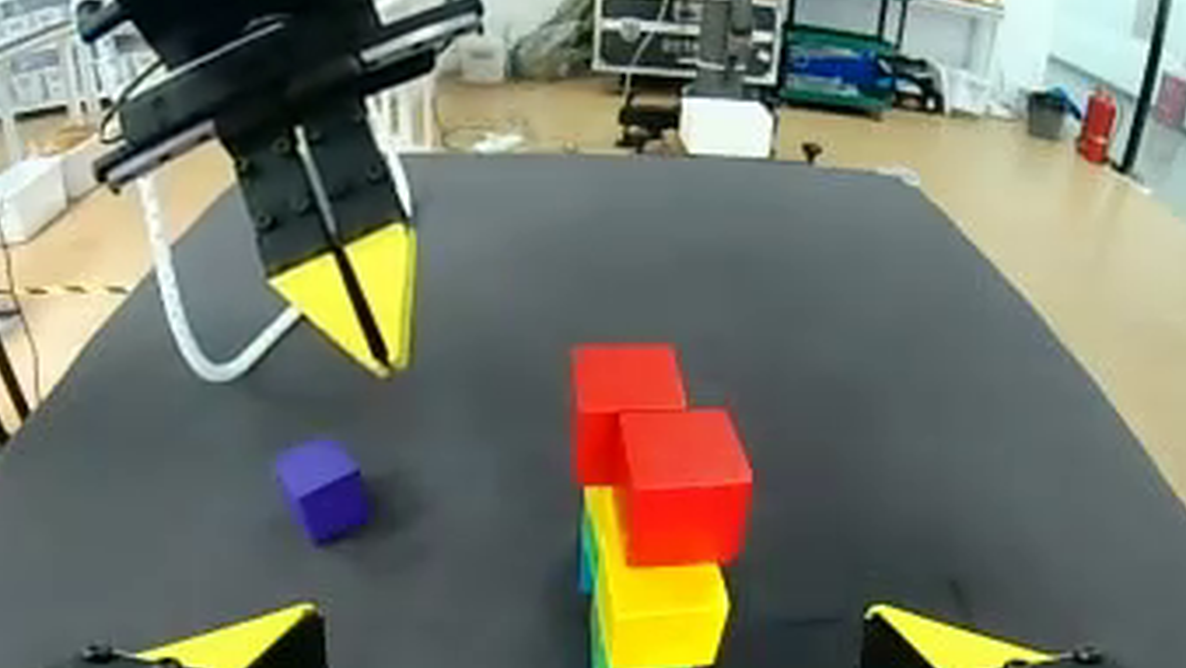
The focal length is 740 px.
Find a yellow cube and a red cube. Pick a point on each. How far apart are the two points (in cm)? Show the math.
Yellow cube: pixel (662, 613), depth ~ 18.2 cm
Red cube: pixel (687, 480), depth ~ 17.9 cm
Offset across the image ~ 3.6 cm
Depth offset = 18.2 - 17.9 = 0.3 cm
Distance = sqrt(offset across the image**2 + depth offset**2) = sqrt(3.6**2 + 0.3**2) = 3.6 cm
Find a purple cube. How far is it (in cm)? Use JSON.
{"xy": [323, 487], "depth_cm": 28.7}
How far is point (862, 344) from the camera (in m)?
0.45
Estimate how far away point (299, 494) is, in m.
0.28
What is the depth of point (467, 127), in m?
3.12
